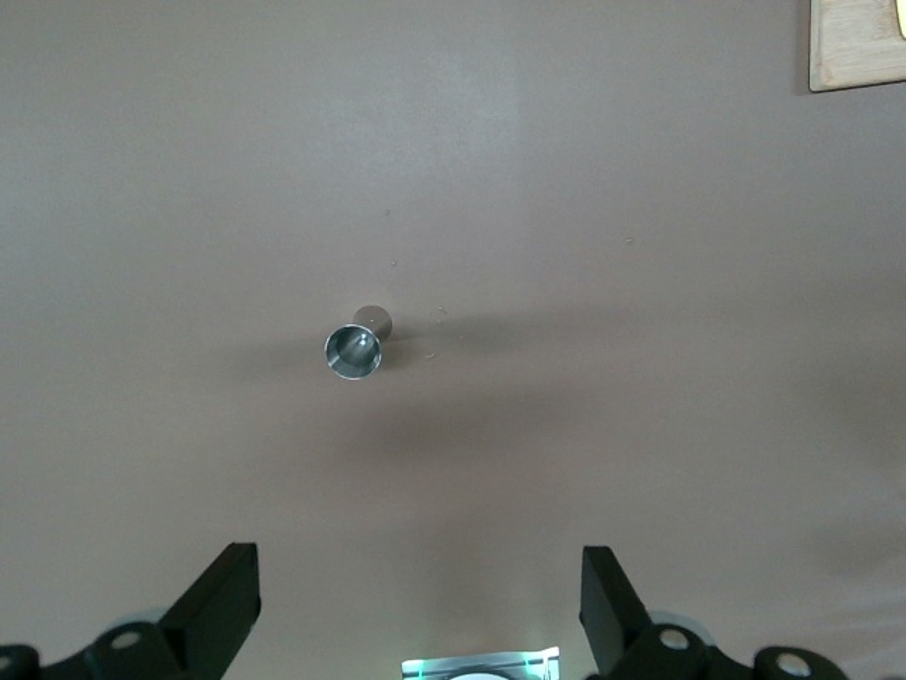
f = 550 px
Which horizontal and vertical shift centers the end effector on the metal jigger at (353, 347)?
8.3 centimeters to the left and 3.2 centimeters up to line up with the metal jigger at (353, 347).
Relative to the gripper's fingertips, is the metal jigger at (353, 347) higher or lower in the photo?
The metal jigger at (353, 347) is higher in the photo.
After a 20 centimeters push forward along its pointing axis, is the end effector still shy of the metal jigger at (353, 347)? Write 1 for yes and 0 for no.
1
